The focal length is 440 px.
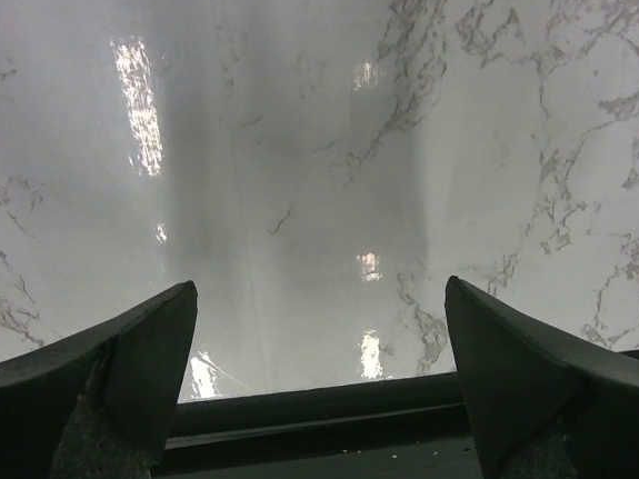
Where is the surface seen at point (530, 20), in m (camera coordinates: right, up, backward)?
(0.067, 0.070, -0.136)

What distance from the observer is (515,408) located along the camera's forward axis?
0.096m

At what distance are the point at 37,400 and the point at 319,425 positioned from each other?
15.5 centimetres

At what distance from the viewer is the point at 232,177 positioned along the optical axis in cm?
14.7

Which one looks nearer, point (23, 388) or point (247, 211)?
point (23, 388)

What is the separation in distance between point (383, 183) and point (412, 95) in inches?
1.22

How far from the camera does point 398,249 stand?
6.49 inches

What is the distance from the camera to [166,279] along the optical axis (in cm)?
16.0

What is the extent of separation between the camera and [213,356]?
17.6cm

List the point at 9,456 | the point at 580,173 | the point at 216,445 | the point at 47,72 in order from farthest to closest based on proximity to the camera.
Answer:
the point at 216,445 > the point at 580,173 > the point at 47,72 > the point at 9,456

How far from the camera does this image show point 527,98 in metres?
0.146

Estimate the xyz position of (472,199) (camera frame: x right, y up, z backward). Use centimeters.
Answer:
(5.6, 1.5, -15.9)

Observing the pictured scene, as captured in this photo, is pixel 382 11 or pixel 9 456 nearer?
pixel 9 456

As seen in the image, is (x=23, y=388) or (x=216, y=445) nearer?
(x=23, y=388)

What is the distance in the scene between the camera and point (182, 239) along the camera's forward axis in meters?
0.155

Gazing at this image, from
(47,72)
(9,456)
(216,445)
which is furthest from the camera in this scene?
(216,445)

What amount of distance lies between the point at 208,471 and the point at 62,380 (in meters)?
0.151

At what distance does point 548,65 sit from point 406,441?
6.74 inches

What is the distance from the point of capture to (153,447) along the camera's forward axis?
11.4 cm

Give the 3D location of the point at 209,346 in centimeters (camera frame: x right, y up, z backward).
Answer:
(-4.4, -4.3, -17.4)

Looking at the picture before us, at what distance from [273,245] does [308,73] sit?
0.197ft

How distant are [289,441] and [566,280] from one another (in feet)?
0.469

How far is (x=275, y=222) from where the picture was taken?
15.6 cm
